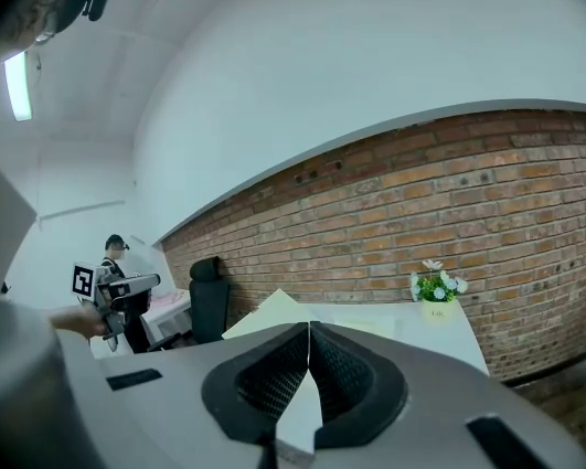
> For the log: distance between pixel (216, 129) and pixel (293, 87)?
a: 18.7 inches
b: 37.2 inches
a
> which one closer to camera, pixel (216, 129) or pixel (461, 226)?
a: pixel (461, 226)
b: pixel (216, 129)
a
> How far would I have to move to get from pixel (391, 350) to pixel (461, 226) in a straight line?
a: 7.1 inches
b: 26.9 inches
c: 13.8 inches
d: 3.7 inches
b
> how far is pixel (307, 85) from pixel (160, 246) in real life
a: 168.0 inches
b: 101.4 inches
b
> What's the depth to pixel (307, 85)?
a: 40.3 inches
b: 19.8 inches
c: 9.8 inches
b
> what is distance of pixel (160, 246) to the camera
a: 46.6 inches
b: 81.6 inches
b
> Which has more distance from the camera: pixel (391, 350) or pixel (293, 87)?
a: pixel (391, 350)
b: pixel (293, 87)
b
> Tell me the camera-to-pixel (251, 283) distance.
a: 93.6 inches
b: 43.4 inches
b
